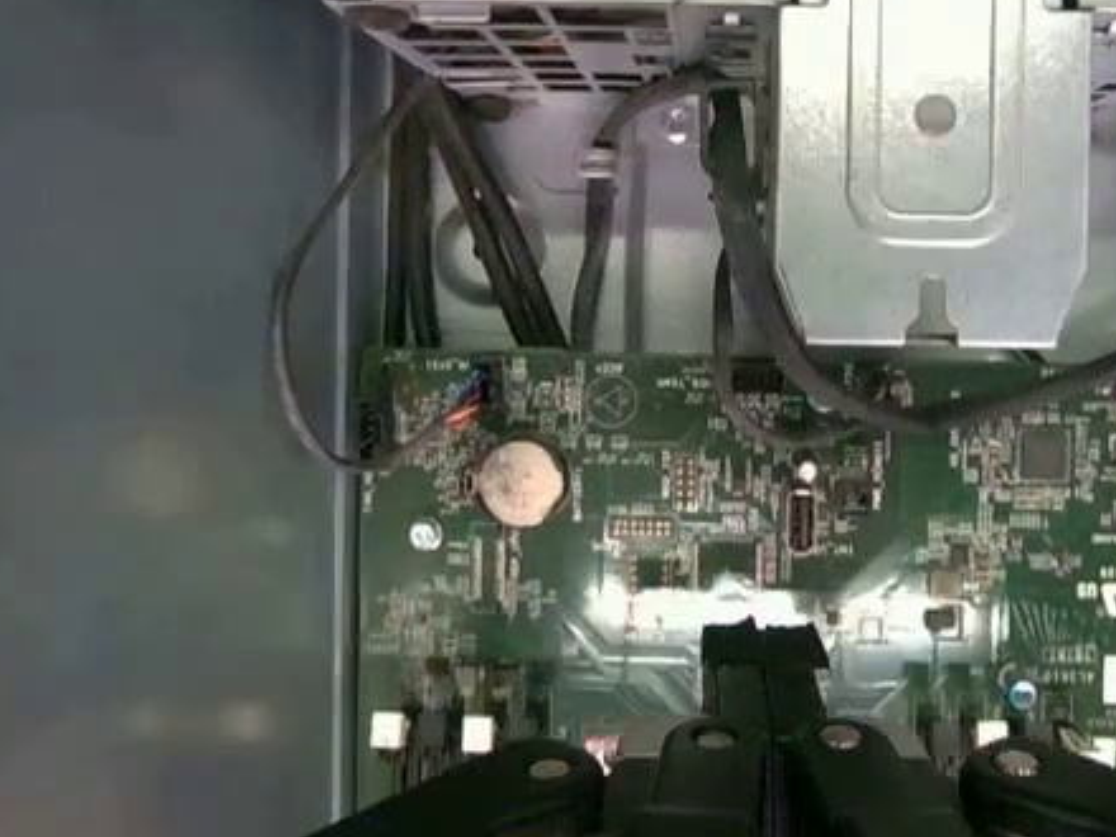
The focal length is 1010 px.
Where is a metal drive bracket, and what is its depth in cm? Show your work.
Pixel: (934, 59)
Endpoints: (778, 57), (1088, 65)
Span in the image = √((1088 - 778)² + (65 - 57)²) = 310 px
Actual span ≈ 4.8 cm
Distance = focal length · actual span / span in the image = 1010 · 4.8 / 310 = 15.6 cm
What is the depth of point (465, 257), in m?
0.26
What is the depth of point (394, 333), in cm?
25.2
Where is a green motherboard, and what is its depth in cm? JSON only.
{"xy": [1046, 566], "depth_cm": 23.8}
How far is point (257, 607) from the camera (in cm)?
19.6
